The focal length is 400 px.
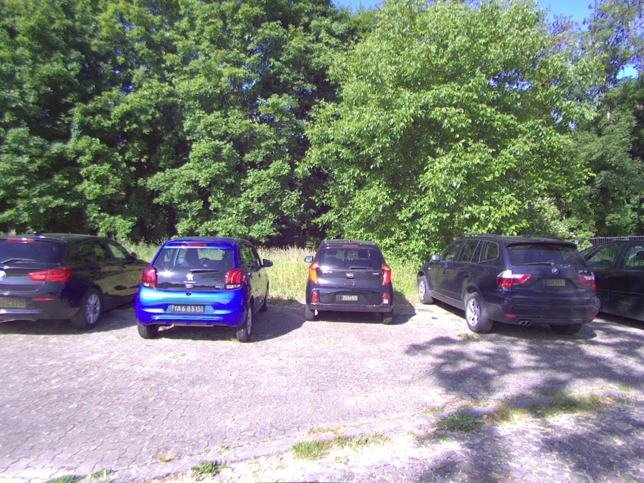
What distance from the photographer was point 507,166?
1562 cm

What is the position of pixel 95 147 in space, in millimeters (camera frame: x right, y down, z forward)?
(-10253, -4106, 17597)

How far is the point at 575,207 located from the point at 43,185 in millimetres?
30740

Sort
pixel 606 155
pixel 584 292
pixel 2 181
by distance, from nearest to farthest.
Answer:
pixel 584 292, pixel 2 181, pixel 606 155

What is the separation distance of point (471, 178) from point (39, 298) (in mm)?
13336

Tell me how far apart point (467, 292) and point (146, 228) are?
2101 centimetres

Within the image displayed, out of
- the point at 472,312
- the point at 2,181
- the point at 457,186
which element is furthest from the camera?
the point at 2,181

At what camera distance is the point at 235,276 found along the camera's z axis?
18.1ft

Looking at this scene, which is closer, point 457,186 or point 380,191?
point 457,186

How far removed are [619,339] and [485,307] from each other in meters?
2.26

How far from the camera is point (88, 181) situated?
58.1 feet

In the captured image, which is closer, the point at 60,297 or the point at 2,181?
the point at 60,297

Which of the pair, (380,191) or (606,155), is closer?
(380,191)

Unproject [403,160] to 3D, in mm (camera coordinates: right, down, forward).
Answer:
(3247, -3104, 15963)

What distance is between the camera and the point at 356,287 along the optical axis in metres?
6.92

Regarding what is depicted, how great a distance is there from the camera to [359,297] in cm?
706

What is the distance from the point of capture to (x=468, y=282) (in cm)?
729

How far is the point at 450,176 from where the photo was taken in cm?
1296

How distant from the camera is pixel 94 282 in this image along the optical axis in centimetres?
638

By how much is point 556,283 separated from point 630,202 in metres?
34.6

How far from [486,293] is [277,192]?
12470 mm

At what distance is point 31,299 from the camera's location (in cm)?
532

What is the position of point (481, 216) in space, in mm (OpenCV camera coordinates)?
(5612, -840, 14222)
